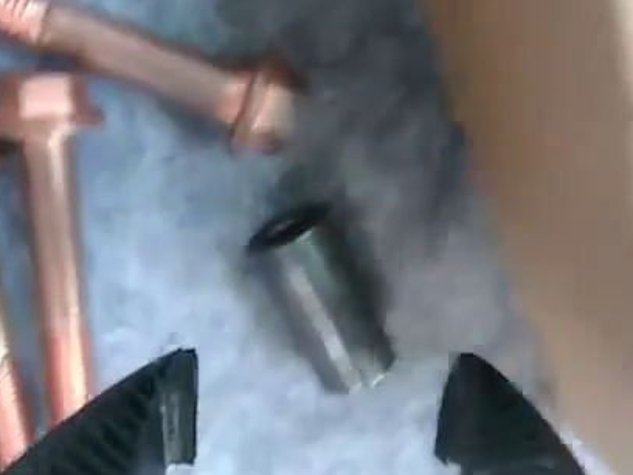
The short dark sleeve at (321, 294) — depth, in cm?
14.2

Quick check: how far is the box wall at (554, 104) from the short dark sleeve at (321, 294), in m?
0.060

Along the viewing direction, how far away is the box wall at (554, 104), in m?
0.102

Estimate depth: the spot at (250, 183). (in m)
0.141

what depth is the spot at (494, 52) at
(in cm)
11.5

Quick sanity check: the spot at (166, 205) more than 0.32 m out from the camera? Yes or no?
no

